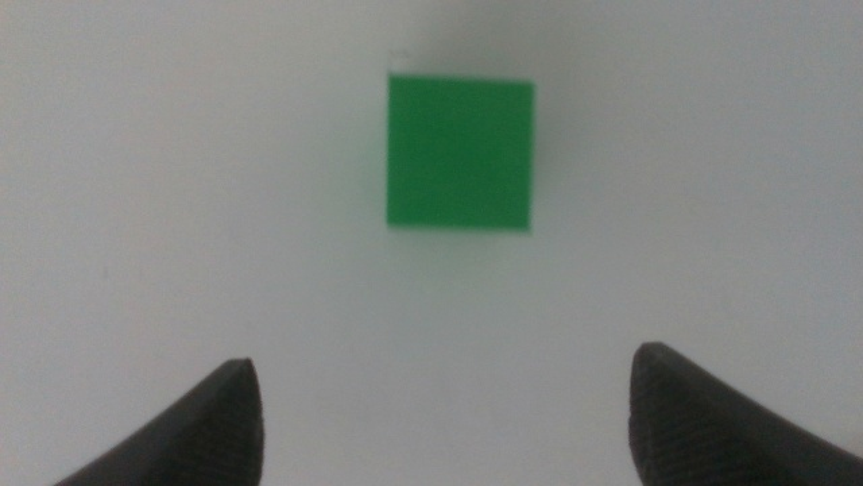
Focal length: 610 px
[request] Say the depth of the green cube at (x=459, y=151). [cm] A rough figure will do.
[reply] Somewhere near 20cm.
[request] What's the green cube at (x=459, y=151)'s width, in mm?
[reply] Maybe 48mm.
